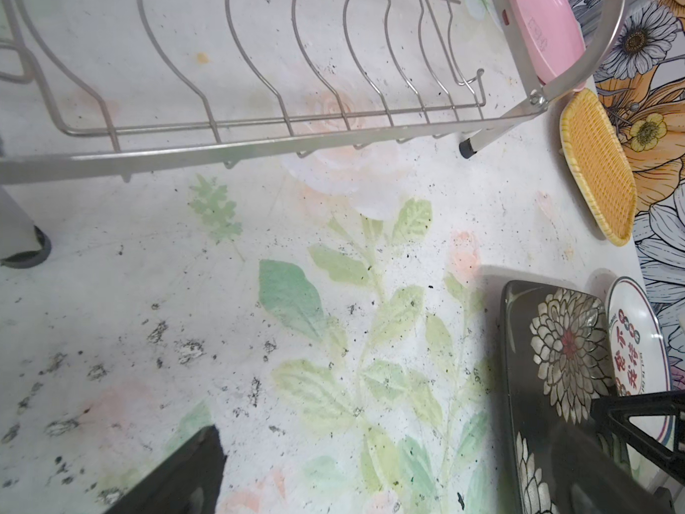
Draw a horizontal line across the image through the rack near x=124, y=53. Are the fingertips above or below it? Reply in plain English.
The fingertips appear below the rack near x=124, y=53 in the image.

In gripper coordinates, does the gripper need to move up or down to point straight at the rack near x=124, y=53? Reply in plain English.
You'd move up.

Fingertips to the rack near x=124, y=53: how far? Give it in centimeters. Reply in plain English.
The rack is 20.9 centimeters away.

